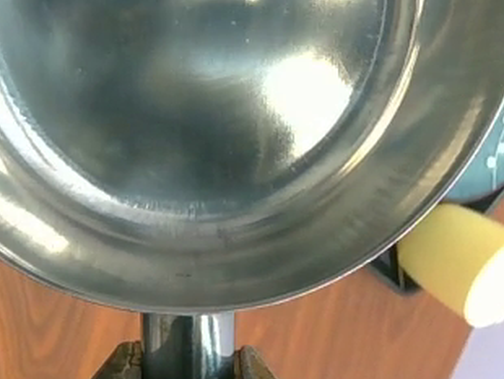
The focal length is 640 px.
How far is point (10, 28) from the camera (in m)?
0.116
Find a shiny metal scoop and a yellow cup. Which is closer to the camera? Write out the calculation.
Shiny metal scoop: pixel (191, 91), depth ~ 12.1 cm
Yellow cup: pixel (469, 259), depth ~ 50.1 cm
Comparison: 12.1 < 50.1
Closer: shiny metal scoop
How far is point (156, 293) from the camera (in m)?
0.113
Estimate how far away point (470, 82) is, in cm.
11.7
